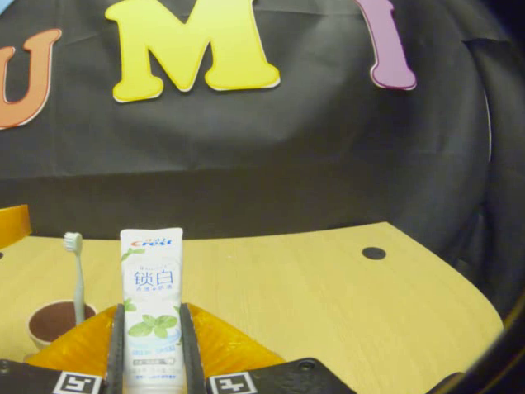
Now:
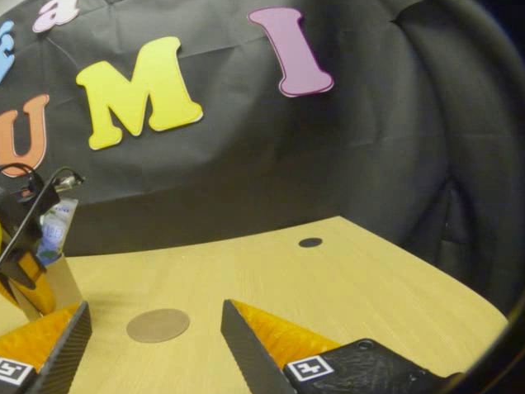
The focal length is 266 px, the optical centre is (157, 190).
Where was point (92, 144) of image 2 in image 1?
[118, 94]
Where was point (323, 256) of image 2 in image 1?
[391, 272]
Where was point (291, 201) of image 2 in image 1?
[352, 201]
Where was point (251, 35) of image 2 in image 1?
[342, 8]
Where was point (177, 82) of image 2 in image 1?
[250, 35]
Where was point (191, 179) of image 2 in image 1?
[252, 159]
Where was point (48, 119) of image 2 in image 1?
[56, 59]
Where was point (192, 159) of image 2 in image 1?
[259, 133]
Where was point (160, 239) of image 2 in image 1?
[194, 229]
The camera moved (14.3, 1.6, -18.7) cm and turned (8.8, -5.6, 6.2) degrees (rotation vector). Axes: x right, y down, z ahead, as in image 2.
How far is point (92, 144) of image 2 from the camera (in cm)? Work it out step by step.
In image 1: (118, 94)
Lens distortion: too large to triangulate
Depth by eye ≈ 77.1 cm
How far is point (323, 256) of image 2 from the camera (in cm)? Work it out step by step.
In image 1: (391, 272)
Lens distortion: too large to triangulate
Depth by eye ≈ 41.6 cm
